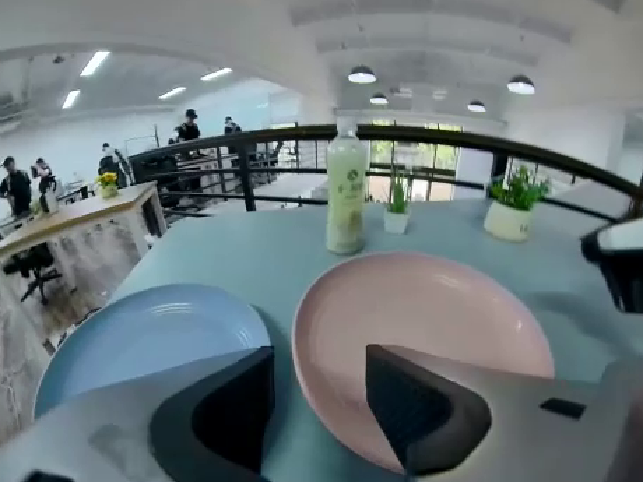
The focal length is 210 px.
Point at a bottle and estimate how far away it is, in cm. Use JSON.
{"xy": [347, 155], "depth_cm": 28.9}
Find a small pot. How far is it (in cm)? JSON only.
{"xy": [505, 222], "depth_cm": 39.6}
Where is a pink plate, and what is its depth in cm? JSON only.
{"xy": [428, 303], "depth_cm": 23.7}
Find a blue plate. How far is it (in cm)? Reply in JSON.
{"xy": [167, 326], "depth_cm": 20.5}
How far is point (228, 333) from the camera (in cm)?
19.9
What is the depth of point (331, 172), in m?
0.308
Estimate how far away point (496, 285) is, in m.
0.209
